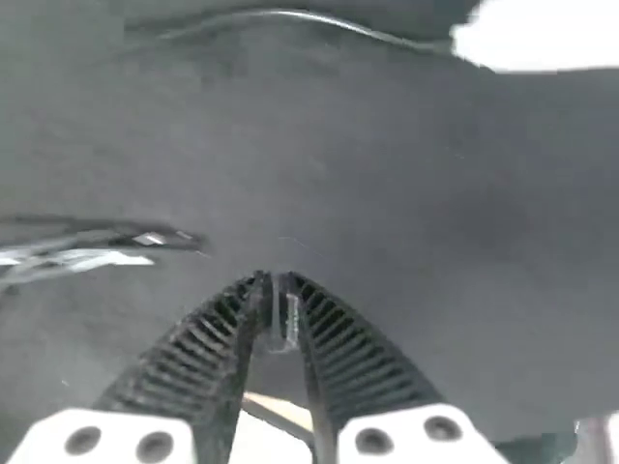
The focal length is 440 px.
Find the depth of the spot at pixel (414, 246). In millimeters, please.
about 206 millimeters

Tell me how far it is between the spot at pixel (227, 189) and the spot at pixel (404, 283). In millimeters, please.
about 97 millimeters

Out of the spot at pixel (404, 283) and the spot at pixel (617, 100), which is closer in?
the spot at pixel (617, 100)

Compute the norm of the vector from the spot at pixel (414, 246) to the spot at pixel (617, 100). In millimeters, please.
about 98 millimeters

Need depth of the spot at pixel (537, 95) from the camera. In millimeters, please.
about 170 millimeters

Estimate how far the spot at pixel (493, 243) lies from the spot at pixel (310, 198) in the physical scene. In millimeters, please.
about 87 millimeters

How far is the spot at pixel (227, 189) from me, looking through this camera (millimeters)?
about 196 millimeters

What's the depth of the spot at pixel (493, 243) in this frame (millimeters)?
about 203 millimeters

